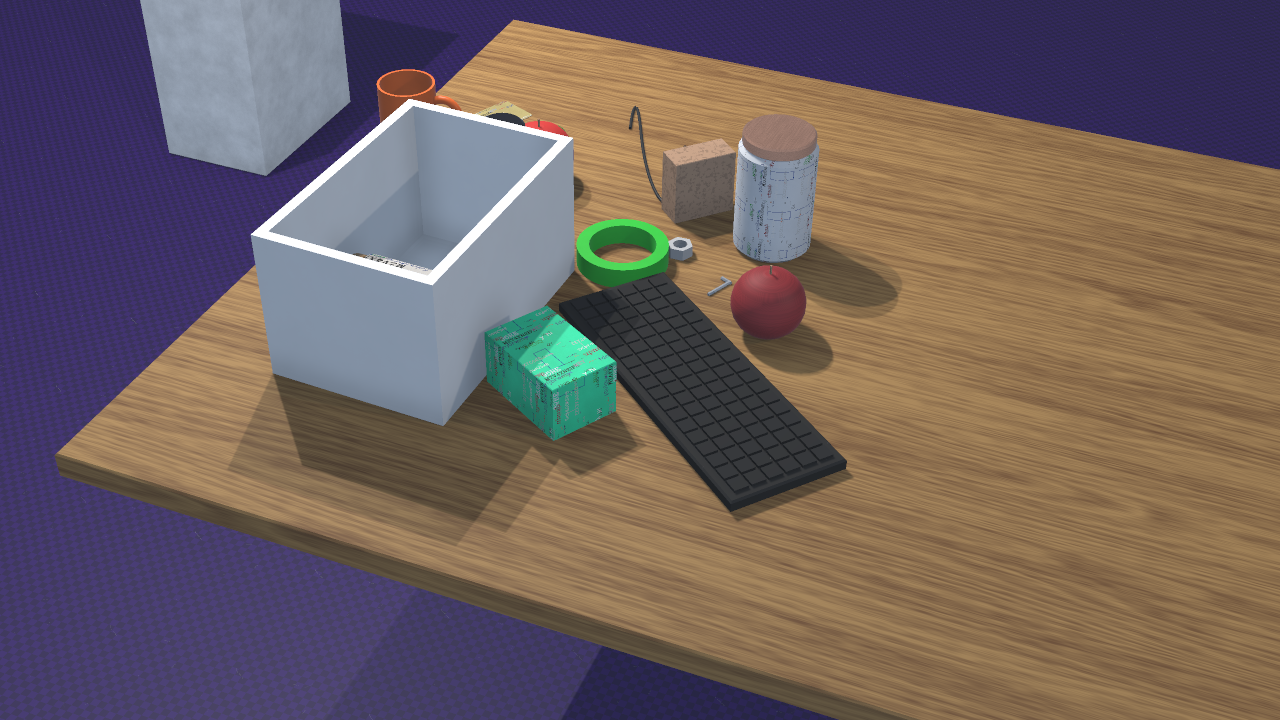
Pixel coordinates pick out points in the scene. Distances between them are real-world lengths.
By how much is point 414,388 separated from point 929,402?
0.52m

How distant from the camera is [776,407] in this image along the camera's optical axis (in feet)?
5.16

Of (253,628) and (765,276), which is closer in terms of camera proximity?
(765,276)

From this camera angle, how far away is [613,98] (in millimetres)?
2103

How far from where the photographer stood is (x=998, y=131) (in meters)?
2.05

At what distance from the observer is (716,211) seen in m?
1.88

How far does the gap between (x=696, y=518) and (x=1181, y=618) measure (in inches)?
17.14

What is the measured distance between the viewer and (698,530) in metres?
1.46

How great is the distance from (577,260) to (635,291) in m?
0.10

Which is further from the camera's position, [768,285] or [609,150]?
[609,150]

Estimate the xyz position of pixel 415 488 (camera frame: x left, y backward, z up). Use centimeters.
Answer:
(21.2, -149.5, -12.1)

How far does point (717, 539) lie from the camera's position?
1447 millimetres

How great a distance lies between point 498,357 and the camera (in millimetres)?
1580

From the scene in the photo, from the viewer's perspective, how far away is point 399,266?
5.361 ft

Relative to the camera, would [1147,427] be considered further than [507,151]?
No

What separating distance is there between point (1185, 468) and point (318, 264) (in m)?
0.86

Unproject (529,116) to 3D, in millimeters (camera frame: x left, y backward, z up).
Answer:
(144, -2060, 317)
